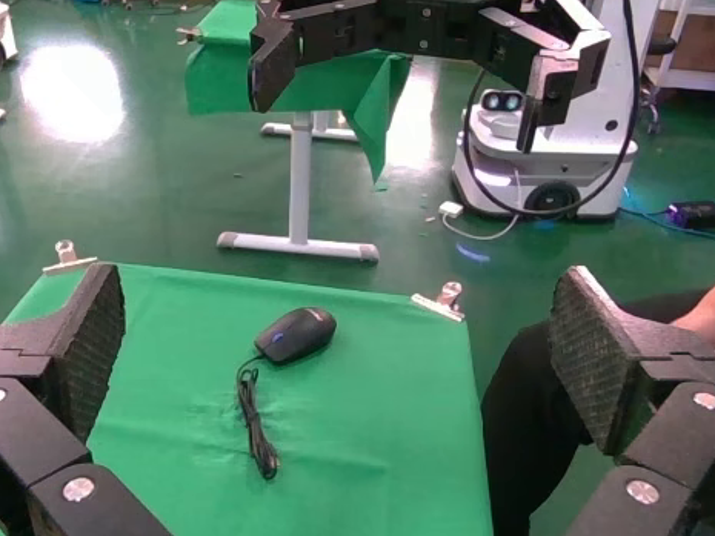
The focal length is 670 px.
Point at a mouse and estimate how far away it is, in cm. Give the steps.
Position in the image: (297, 335)
Endpoints: (261, 353), (332, 317)
Apparent size = √((332 − 261)² + (353 − 317)²) = 80 px
Actual size ≈ 10.1 cm
Distance from the camera = focal length × actual size ÷ apparent size = 670 × 10.1 ÷ 80 = 84.6 cm
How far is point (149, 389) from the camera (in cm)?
77.4
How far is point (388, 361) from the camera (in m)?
0.829
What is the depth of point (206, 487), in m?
0.667
